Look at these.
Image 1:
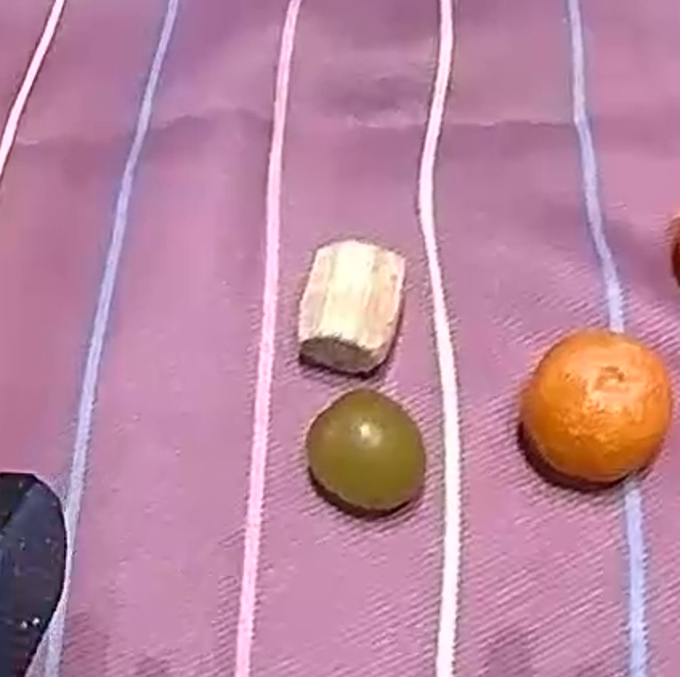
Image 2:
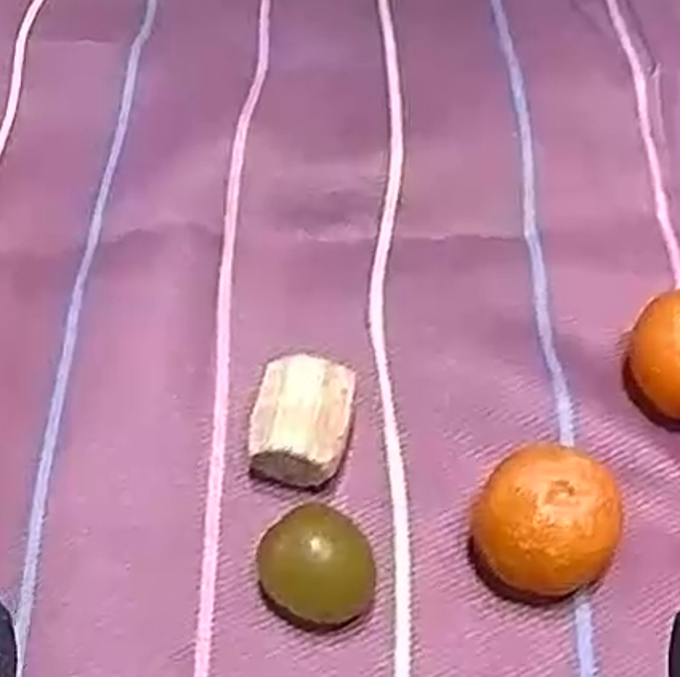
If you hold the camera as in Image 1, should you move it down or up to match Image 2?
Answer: up
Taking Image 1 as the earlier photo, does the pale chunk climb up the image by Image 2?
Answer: no
